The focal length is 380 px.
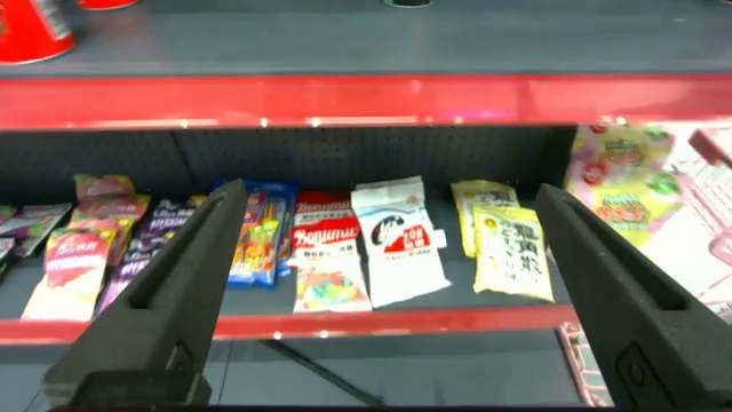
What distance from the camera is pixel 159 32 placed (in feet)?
1.217

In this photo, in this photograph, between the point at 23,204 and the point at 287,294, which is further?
the point at 23,204

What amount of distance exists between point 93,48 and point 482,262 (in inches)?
23.53

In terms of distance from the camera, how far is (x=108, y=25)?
1.265ft

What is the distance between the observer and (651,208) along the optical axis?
579mm

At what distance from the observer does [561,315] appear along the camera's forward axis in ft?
2.096

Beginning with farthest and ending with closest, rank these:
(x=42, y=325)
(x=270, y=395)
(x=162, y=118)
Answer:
(x=270, y=395) → (x=42, y=325) → (x=162, y=118)

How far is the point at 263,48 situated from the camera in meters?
0.338

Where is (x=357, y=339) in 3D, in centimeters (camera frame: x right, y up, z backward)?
(-2.1, -32.8, -98.6)

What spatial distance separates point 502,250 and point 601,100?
1.262 feet

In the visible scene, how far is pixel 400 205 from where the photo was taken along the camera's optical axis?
0.699 meters

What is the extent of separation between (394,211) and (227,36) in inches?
16.24

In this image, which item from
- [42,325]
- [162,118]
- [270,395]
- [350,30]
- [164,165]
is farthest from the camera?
[270,395]

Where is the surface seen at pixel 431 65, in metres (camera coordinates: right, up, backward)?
(0.055, 0.124, -0.313)

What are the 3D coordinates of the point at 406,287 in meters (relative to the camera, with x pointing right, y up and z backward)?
(0.069, -0.123, -0.628)

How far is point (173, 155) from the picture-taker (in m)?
0.728

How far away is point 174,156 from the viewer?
730 mm

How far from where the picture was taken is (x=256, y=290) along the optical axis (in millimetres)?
628

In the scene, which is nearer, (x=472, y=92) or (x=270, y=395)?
(x=472, y=92)

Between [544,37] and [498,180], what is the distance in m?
0.473

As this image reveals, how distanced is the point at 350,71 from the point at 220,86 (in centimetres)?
10.8

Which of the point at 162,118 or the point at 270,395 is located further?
the point at 270,395

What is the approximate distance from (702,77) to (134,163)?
0.854 metres
